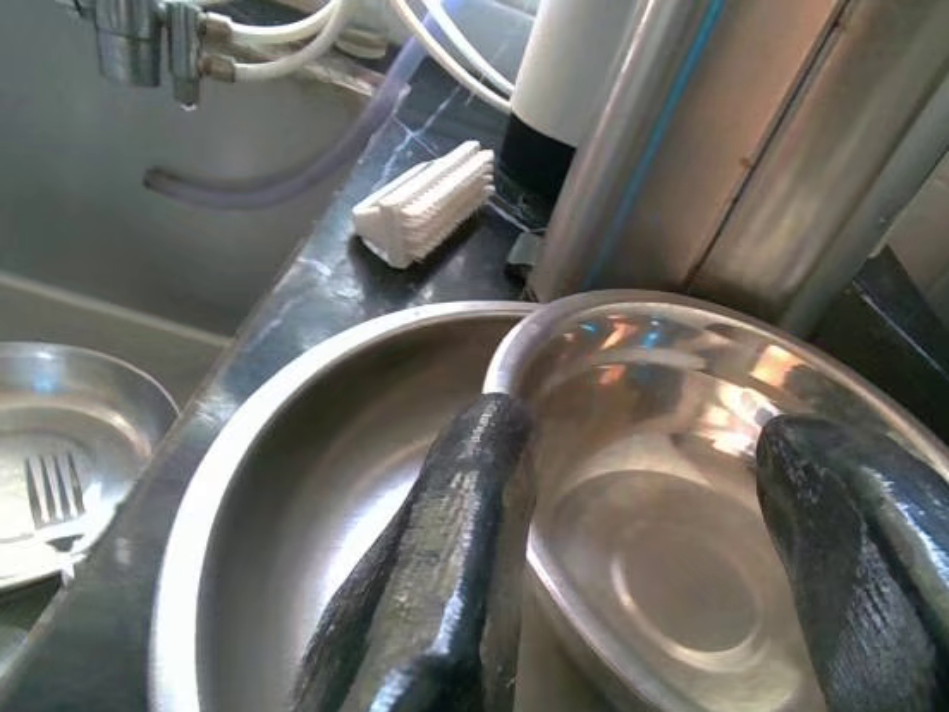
> Of two statements, 'the small shiny steel bowl at [722, 551] is left of the centre' and 'the small shiny steel bowl at [722, 551] is right of the centre', which is true, the second or the first?
the second
> Hit the wide shallow steel plate at [277, 518] sideways toward the nearest side edge of the frame. Which way is that, left or right?
left
